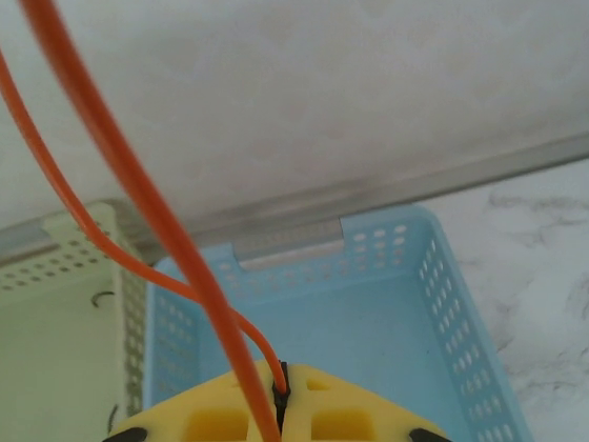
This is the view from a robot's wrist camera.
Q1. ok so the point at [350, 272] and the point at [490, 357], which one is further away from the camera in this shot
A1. the point at [350, 272]

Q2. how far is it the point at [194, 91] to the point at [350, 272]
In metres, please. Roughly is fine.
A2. 0.18 metres

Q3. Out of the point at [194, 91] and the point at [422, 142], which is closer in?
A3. the point at [194, 91]

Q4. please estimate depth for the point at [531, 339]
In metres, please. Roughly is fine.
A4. 0.32 metres

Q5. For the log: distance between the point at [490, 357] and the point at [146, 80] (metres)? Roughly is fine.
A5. 0.27 metres

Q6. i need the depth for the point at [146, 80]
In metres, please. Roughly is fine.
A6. 0.27 metres

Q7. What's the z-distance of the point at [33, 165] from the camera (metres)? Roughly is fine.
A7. 0.30 metres

